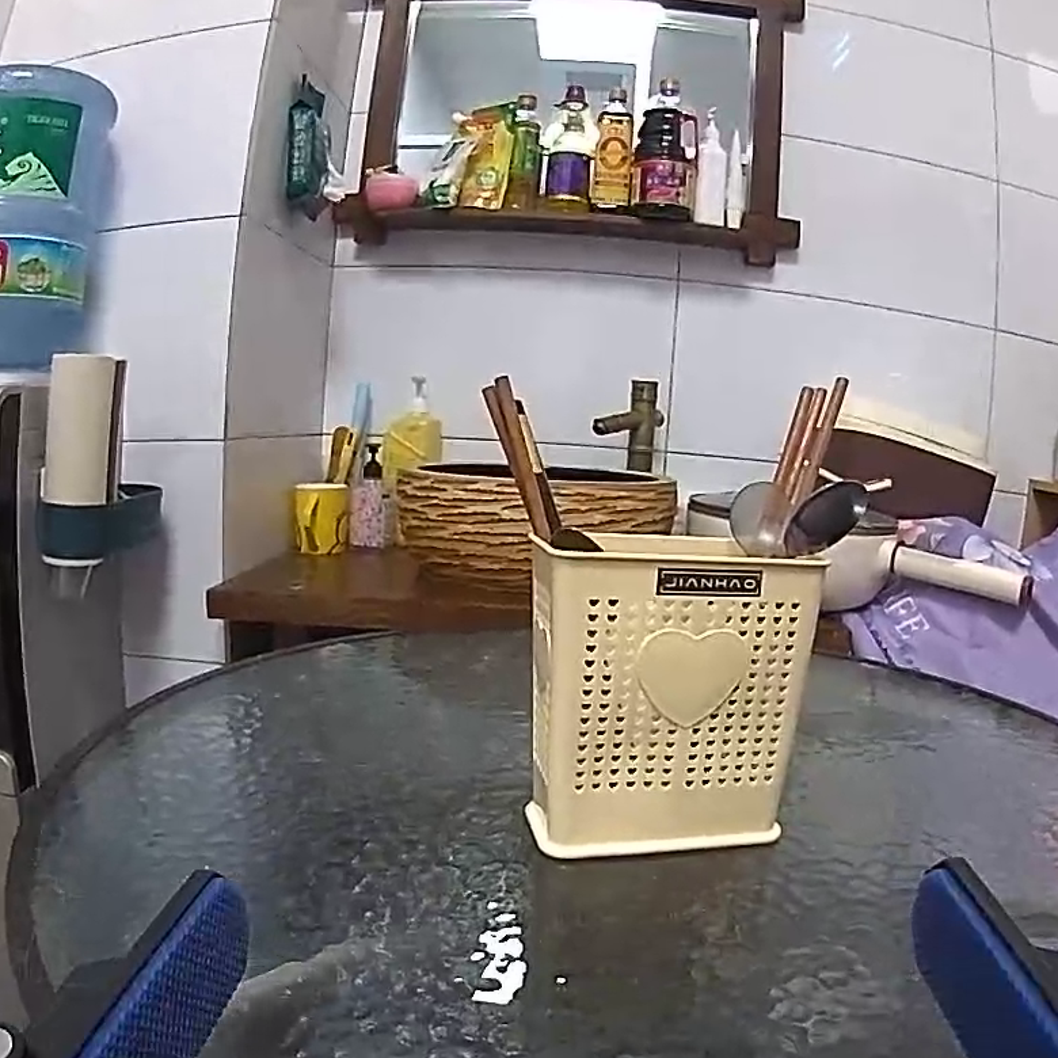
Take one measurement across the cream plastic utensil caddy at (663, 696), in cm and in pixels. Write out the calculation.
Real size ≈ 13.8 cm
Edges: (533, 694), (800, 700)
Size in pixels = sqrt((800 - 533)^2 + (700 - 694)^2) = 267 px
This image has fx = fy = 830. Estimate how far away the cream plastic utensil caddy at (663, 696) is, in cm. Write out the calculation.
Distance from the camera = focal length * real size / size in pixels = 830 * 13.8 / 267 = 42.9 cm
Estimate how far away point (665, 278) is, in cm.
132.7
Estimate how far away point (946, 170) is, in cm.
125.9
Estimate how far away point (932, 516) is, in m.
1.17
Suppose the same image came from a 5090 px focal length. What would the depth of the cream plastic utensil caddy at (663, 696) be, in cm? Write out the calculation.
Distance from the camera = focal length * real size / size in pixels = 5090 * 13.8 / 267 = 263.1 cm
